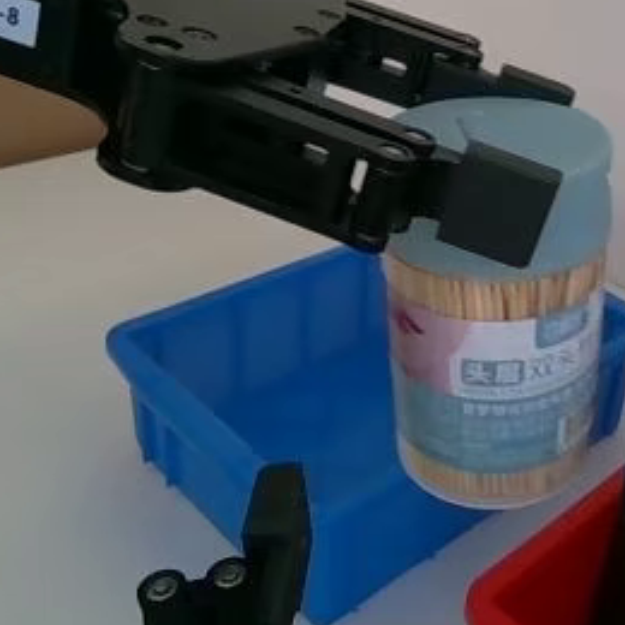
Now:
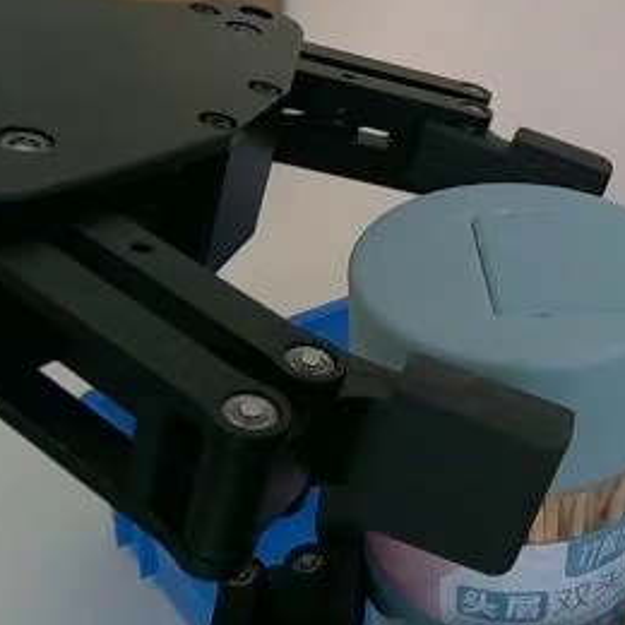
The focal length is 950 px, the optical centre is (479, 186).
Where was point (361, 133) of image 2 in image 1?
[384, 64]
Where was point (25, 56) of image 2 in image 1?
out of view
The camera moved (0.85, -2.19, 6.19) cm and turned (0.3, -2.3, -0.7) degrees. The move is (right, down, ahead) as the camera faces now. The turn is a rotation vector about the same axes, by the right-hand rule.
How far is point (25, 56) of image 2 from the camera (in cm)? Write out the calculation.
Match in image 1: out of view, so can't triangulate
Depth by eye: about 12.3 cm
